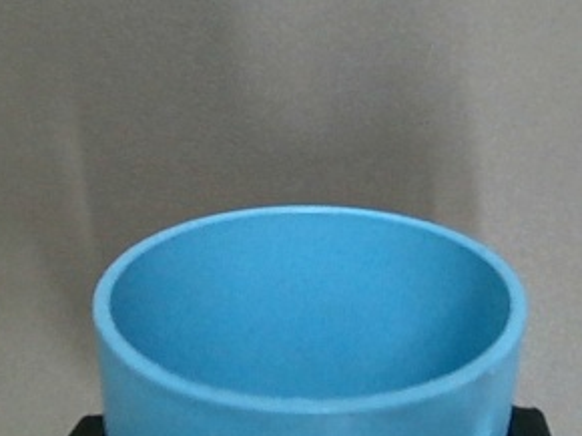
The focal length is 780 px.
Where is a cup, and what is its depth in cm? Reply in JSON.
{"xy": [308, 362], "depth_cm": 17.5}
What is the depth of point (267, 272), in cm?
17.0
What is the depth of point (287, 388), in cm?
17.6
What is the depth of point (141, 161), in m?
0.181
